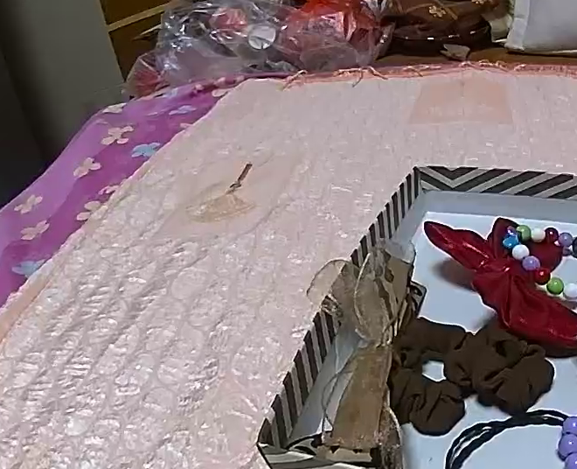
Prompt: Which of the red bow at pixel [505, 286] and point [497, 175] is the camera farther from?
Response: Point [497, 175].

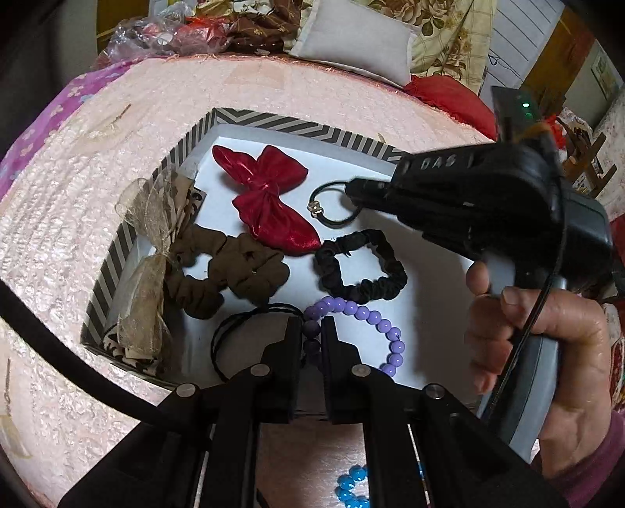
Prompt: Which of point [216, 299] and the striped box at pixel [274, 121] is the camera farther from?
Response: The striped box at pixel [274, 121].

